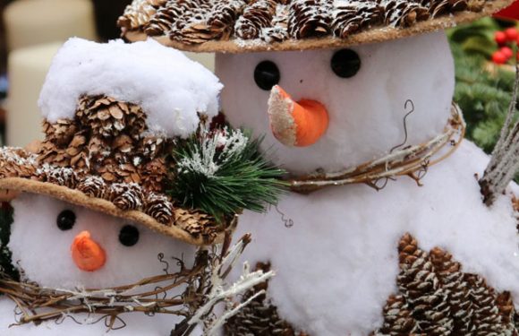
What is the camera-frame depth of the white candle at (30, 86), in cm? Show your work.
Edges: (36, 45), (16, 145)
Real size across the view: about 9.1 cm
Apparent size = sqrt((36 - 16)^2 + (145 - 45)^2) = 102 px
Focal length: about 3250 px
Depth = focal length * real size / apparent size = 3250 * 9.1 / 102 = 290.0 cm
